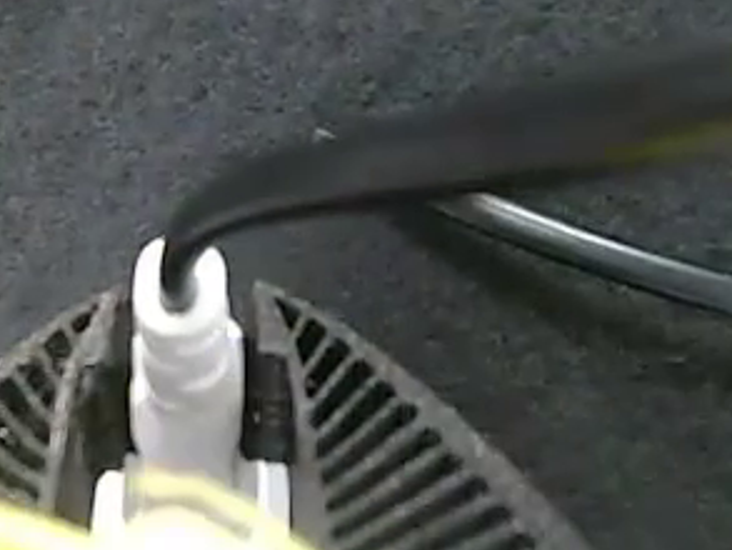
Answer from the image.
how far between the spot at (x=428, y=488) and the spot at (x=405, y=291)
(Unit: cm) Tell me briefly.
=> Around 5.8 cm, point to point.
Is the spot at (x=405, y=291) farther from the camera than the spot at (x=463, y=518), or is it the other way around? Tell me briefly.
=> The spot at (x=405, y=291) is deeper.
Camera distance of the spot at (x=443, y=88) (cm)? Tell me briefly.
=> Estimated at 16.3 cm.
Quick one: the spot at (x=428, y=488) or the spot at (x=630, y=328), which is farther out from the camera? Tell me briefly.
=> The spot at (x=630, y=328) is further away.
